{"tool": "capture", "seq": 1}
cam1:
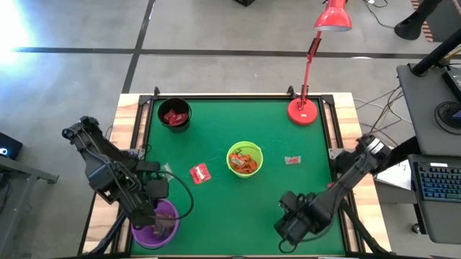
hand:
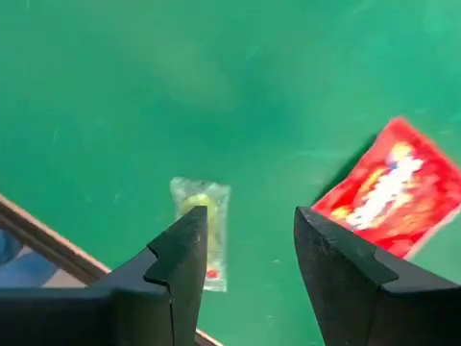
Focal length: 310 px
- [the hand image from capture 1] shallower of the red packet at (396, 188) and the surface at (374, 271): surface at (374, 271)
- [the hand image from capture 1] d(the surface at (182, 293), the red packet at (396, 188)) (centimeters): 18
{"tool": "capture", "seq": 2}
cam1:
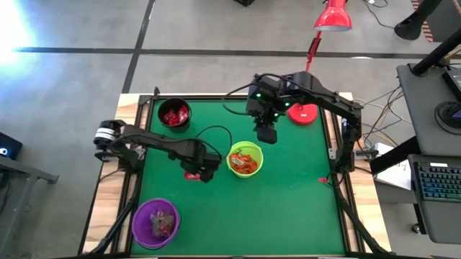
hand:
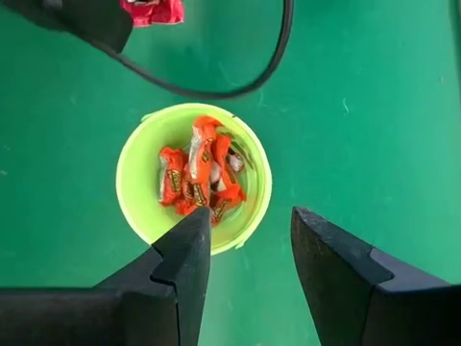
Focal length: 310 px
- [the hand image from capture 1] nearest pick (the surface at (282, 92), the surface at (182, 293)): surface at (182, 293)
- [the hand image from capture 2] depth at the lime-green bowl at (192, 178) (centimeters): 34
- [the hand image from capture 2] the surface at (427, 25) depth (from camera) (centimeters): 41
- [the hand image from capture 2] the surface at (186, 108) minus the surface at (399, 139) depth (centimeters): -10
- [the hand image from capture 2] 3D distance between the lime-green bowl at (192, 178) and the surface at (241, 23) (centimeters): 23
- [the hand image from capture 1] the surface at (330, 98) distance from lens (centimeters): 20
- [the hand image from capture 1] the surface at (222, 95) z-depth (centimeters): 20
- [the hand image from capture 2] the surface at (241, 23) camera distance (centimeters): 42
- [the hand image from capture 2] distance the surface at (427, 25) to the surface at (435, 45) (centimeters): 3
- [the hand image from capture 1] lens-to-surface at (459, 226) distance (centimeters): 22
